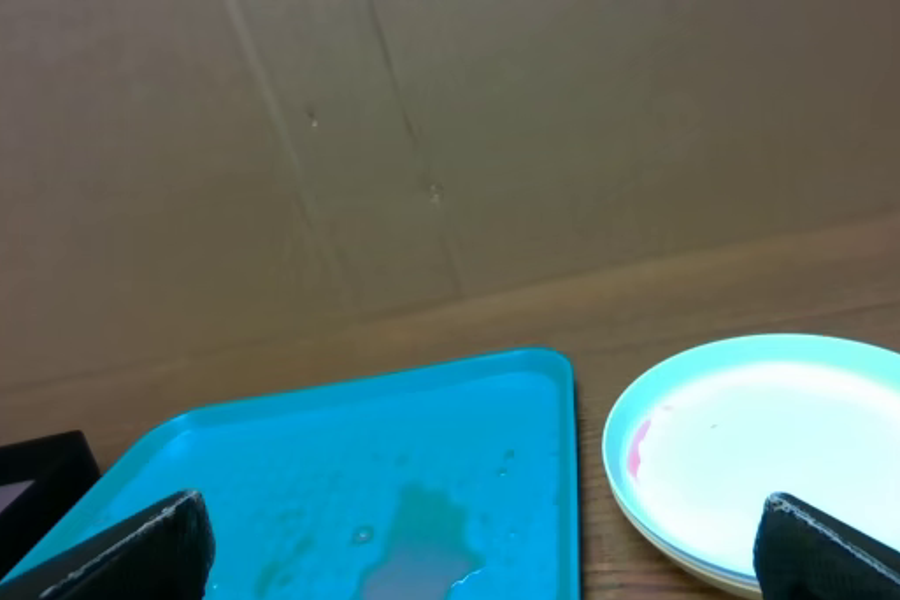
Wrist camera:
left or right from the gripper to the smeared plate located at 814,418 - right
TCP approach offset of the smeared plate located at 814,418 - 203 mm
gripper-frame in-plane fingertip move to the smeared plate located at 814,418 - 193 mm to the right, then 121 mm down
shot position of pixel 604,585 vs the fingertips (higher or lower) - lower
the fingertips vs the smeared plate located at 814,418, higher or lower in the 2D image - lower
